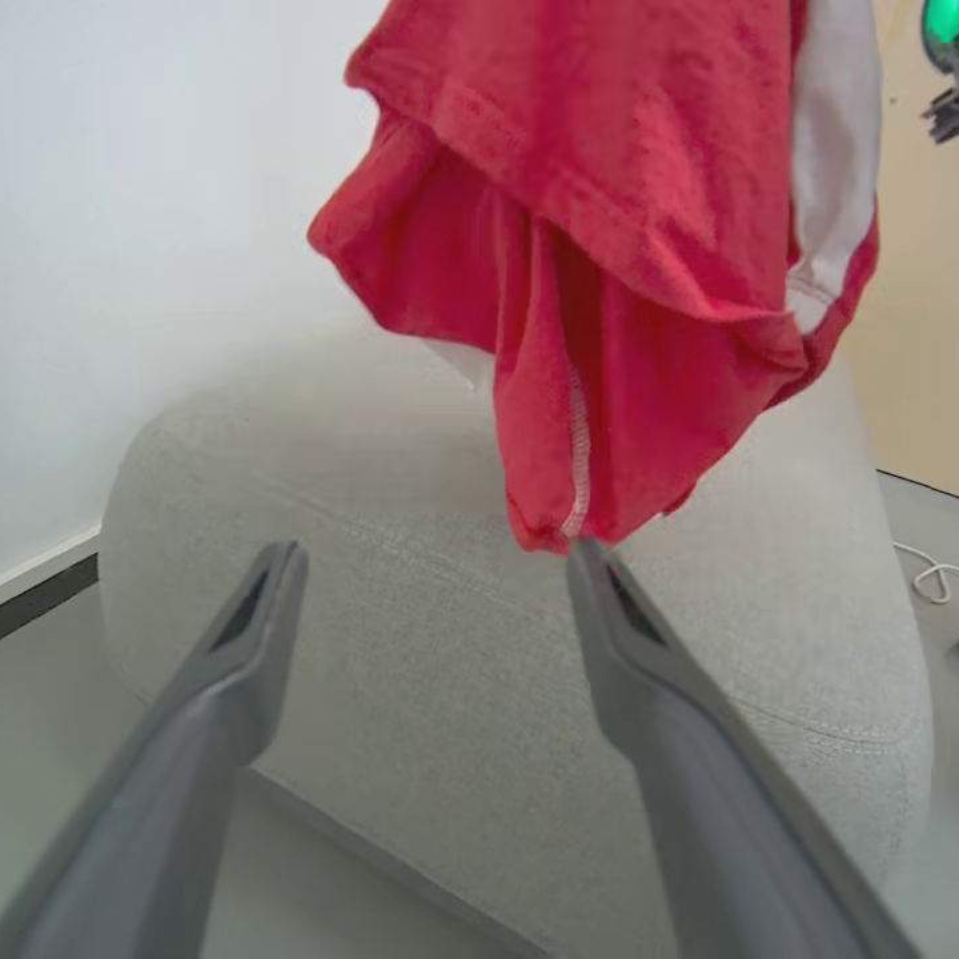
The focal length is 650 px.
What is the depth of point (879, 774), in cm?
31.7
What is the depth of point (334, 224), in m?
0.260
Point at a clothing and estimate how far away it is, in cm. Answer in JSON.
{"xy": [600, 215], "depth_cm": 19.8}
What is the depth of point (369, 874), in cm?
52.6
